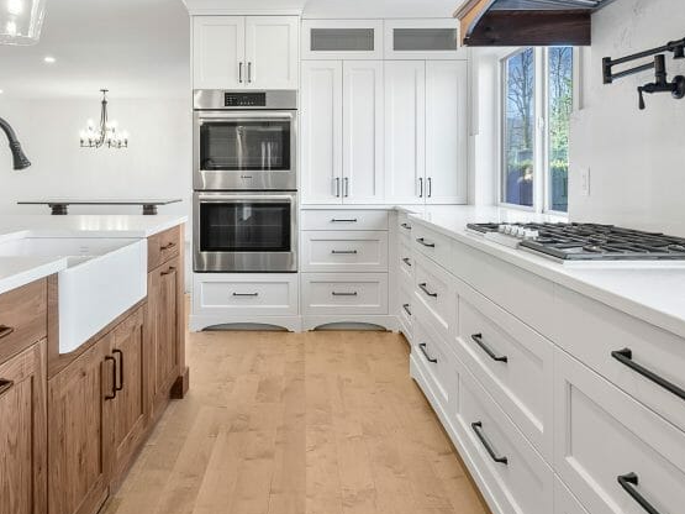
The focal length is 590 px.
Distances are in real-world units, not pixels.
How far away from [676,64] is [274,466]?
1951 mm

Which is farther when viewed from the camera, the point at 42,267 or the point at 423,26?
the point at 423,26

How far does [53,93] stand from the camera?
8933 mm

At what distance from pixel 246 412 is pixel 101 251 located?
1.13 meters

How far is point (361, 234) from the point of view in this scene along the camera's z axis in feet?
14.4

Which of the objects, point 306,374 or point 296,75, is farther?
point 296,75

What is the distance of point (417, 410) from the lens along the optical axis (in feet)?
9.61

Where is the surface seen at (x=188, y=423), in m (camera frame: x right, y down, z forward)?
(-0.71, 0.74, 2.69)

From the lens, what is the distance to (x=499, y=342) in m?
1.89

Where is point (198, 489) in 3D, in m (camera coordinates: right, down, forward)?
(-0.52, 0.81, 2.12)

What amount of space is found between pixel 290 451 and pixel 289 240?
2.02 metres

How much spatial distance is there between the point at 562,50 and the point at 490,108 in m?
1.07

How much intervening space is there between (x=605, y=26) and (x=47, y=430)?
7.71ft

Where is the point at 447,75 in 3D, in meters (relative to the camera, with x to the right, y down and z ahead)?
(0.76, -1.35, 4.38)

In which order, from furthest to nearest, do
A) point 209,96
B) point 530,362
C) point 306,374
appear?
point 209,96, point 306,374, point 530,362

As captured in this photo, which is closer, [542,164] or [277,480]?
[277,480]

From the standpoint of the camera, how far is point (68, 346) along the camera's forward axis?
1443 mm

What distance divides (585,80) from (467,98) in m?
1.96

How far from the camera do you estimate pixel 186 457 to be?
2.35 metres

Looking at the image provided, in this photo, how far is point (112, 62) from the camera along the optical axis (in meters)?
6.52

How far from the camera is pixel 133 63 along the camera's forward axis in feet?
21.8

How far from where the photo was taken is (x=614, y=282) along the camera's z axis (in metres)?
1.24

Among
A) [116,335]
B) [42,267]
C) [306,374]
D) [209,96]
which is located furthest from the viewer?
[209,96]
